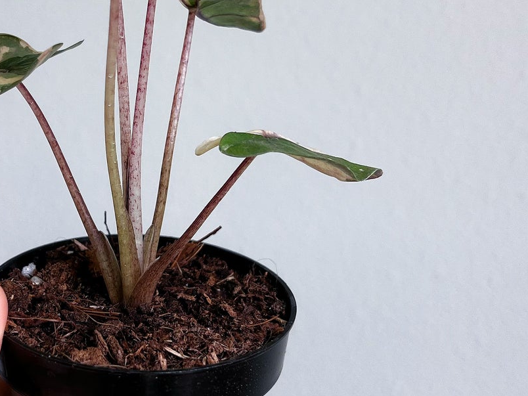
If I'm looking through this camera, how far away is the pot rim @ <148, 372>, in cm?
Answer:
26.3 cm
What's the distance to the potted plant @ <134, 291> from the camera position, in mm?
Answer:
294 mm
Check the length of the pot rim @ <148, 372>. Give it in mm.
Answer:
71 mm
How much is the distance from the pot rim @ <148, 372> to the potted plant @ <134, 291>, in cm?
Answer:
3.5 cm
